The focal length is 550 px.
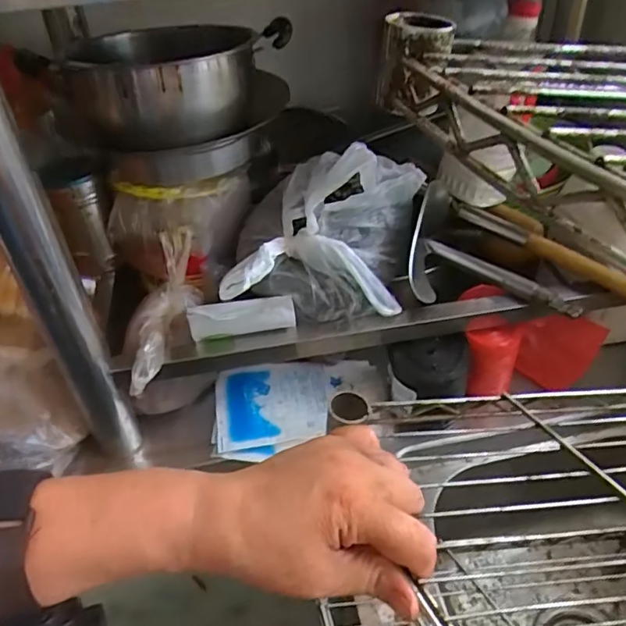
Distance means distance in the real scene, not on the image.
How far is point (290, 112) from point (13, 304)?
1.435ft

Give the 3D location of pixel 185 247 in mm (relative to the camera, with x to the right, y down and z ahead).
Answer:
(-147, -75, 638)

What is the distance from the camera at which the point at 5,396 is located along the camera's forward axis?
60.7cm

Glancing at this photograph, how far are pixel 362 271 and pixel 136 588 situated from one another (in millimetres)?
633

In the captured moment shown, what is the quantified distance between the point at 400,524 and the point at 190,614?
77.8cm

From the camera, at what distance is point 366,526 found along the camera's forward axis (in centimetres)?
27.5

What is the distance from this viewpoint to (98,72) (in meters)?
0.54

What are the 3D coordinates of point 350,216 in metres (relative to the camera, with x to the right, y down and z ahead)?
(0.039, -0.102, 0.586)

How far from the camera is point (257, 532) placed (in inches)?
10.73

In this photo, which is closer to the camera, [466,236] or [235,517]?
[235,517]

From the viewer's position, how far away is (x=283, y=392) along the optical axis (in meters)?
0.68

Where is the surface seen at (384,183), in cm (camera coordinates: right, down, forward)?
(7.4, -13.4, 57.7)

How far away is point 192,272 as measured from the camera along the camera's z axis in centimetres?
67.0

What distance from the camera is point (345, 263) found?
1.885 ft

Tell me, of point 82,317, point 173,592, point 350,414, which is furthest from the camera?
point 173,592

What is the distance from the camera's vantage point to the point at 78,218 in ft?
2.10

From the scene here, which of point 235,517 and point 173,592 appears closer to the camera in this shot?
point 235,517

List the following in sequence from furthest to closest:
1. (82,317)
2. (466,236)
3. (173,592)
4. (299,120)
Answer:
1. (173,592)
2. (299,120)
3. (466,236)
4. (82,317)

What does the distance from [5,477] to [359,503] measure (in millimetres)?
190

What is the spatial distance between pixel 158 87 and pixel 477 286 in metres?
0.41

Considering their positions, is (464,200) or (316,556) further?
(464,200)

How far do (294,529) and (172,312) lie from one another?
383 millimetres

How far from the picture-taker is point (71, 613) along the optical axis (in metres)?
0.28
